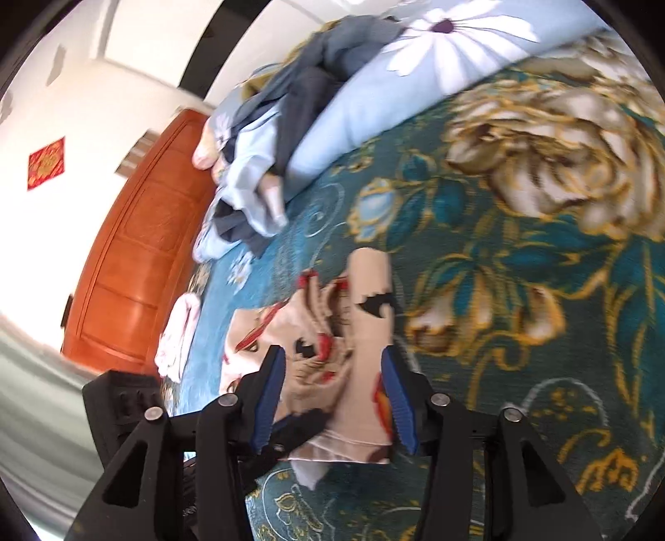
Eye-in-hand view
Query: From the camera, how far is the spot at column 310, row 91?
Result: Estimated at 287mm.
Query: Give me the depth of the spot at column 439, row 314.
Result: 151mm.
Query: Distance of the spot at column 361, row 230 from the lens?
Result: I'd say 252mm.
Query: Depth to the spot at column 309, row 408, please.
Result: 156mm from the camera.
